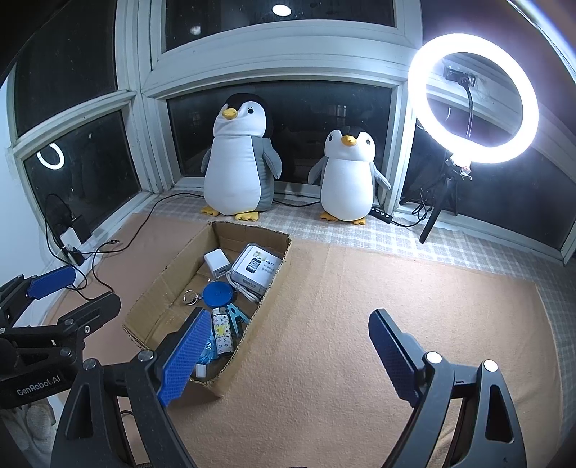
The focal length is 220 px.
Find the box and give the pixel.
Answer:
(274, 263)

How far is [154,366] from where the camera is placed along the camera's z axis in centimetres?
6.2

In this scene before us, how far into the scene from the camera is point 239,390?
23.9cm

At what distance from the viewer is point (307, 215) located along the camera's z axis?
0.528 metres

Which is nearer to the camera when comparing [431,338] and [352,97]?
[431,338]

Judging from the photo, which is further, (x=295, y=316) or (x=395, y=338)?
(x=295, y=316)

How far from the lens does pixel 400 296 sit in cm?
34.1

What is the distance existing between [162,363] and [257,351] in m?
0.238

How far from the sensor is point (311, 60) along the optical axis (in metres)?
0.329

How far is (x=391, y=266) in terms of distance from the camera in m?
0.393

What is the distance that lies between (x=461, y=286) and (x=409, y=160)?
12.22 inches

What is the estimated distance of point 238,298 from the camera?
0.344m

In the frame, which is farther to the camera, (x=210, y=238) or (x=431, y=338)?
(x=210, y=238)

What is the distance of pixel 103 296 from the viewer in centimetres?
10.8

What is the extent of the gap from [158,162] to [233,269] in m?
0.544

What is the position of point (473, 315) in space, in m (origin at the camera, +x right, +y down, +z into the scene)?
(0.340, 0.121, 0.290)

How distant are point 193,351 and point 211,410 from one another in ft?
0.688

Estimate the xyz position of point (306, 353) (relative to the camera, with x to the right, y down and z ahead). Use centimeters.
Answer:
(2.3, 14.1, 27.8)
